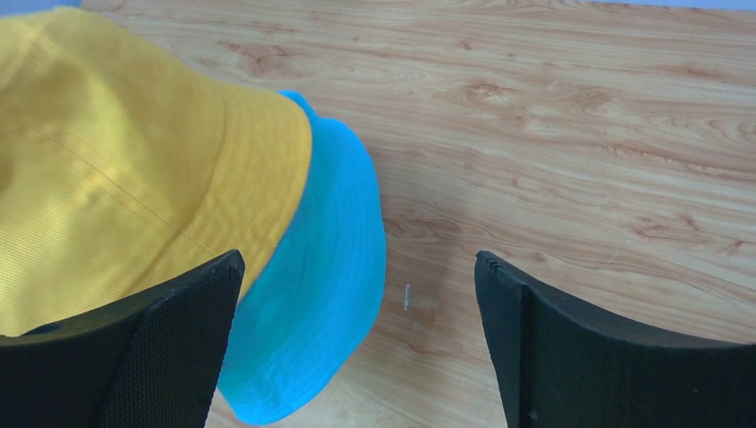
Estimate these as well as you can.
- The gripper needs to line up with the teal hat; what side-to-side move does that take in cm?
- 3.9 cm to the left
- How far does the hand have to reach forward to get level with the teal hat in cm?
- 3.7 cm
